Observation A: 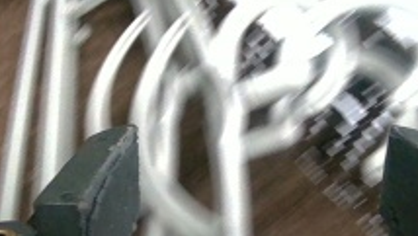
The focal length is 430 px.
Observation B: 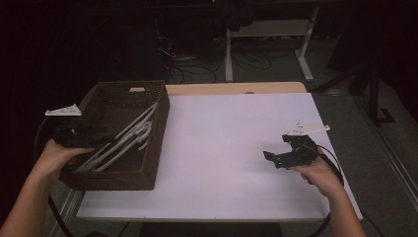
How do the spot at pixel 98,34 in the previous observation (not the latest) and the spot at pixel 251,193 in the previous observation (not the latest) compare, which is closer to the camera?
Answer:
the spot at pixel 251,193 in the previous observation (not the latest)
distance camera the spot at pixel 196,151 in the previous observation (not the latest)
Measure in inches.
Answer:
10.7 inches
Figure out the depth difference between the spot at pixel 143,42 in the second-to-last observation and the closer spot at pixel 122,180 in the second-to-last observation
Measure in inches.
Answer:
8.8 inches
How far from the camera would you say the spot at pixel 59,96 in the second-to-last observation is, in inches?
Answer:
10.8 inches
